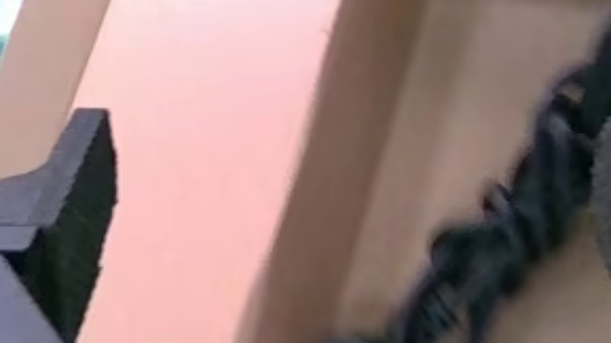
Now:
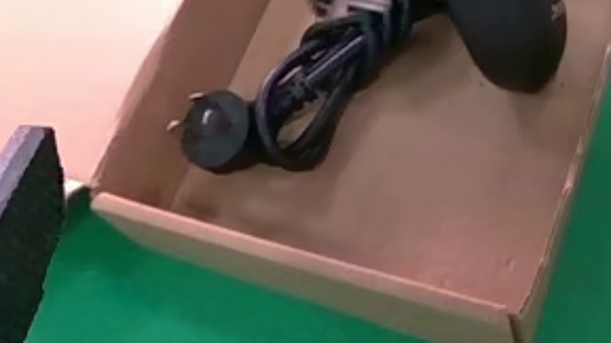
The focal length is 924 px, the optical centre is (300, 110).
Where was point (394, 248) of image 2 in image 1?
out of view
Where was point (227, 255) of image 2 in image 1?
out of view
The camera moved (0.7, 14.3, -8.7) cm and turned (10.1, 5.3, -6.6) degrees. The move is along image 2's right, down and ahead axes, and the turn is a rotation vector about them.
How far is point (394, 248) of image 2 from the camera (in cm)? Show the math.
Same point in image 1: out of view, so can't triangulate
Estimated depth ~ 37.9 cm
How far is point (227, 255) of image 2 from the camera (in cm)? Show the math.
Same point in image 1: out of view, so can't triangulate
Estimated depth ~ 36.4 cm
